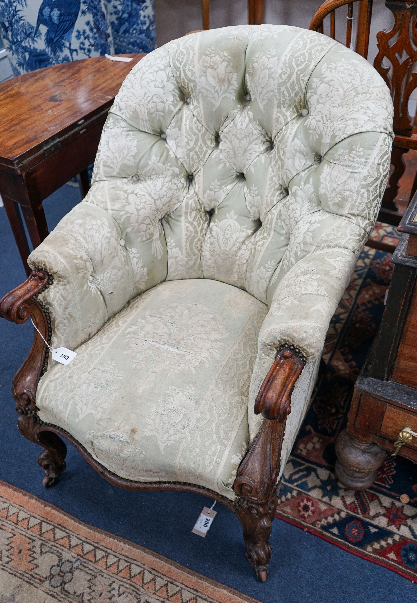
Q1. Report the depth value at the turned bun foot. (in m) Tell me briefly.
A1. The depth is 1.73m.

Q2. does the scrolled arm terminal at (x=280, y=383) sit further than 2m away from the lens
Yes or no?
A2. no

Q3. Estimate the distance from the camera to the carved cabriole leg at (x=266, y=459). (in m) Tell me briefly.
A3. Approximately 1.46m.

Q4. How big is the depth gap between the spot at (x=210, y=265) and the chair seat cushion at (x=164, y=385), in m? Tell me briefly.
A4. Approximately 0.28m.

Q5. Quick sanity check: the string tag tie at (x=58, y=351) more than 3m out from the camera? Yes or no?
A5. no

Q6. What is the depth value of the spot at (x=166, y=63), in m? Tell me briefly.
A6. Maybe 1.71m.

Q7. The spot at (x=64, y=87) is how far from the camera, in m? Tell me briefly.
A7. The camera is 2.22m from the spot at (x=64, y=87).

